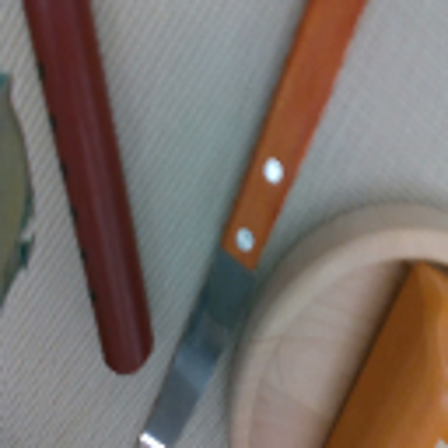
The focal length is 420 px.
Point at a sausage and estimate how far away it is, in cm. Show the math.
Location: (92, 176)
Edges: (68, 189), (119, 179)
Size in the image = sqrt((119 - 68)**2 + (189 - 179)**2) = 52 px
Physical size ~ 1.6 cm
Distance = focal length * physical size / size in the image = 420 * 1.6 / 52 = 12.9 cm
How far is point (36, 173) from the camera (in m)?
0.146
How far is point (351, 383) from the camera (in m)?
0.172
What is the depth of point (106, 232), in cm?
14.2
